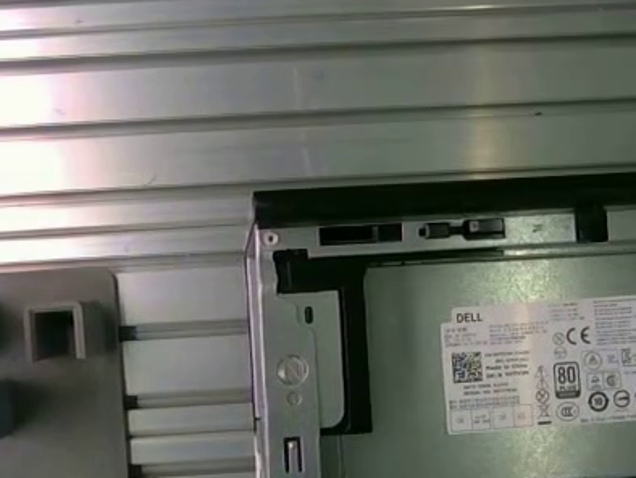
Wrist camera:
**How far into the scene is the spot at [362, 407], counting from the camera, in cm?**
20.2

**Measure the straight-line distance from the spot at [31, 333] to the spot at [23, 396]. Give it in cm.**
5.7

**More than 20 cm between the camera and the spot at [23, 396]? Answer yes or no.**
yes

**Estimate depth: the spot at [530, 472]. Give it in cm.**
21.8

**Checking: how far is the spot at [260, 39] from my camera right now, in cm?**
38.3

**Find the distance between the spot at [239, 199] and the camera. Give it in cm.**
37.3

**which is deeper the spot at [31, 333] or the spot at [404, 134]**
spot at [404, 134]

